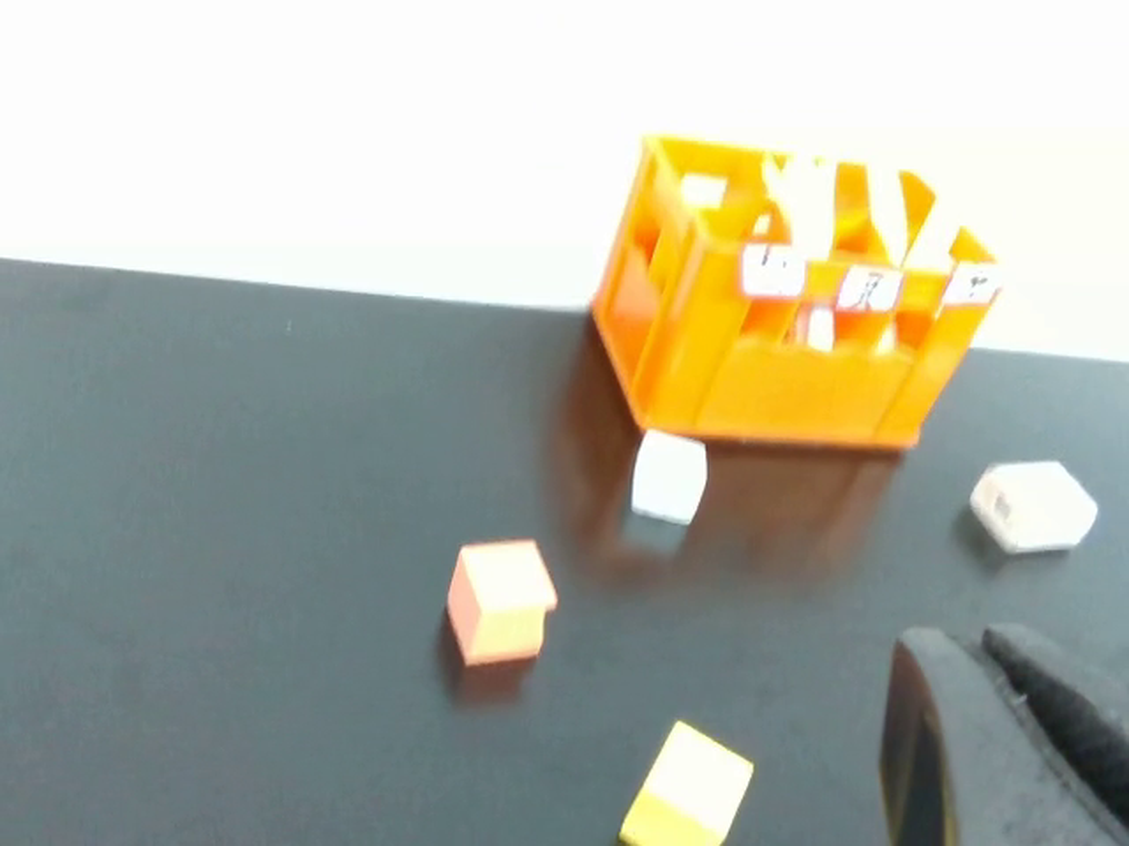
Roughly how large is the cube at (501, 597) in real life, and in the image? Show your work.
Actual span: about 5.4 cm
Endpoints: (495, 542), (508, 659)
Apparent span = sqrt((508 - 495)^2 + (659 - 542)^2) = 118 px
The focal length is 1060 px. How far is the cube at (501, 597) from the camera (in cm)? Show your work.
Distance from the camera = focal length * actual span / apparent span = 1060 * 5.4 / 118 = 48.5 cm
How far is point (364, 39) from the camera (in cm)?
59.0
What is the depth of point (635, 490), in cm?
59.6
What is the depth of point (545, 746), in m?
0.46
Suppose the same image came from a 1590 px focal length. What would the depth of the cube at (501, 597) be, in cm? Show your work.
Distance from the camera = focal length * actual span / apparent span = 1590 * 5.4 / 118 = 72.8 cm
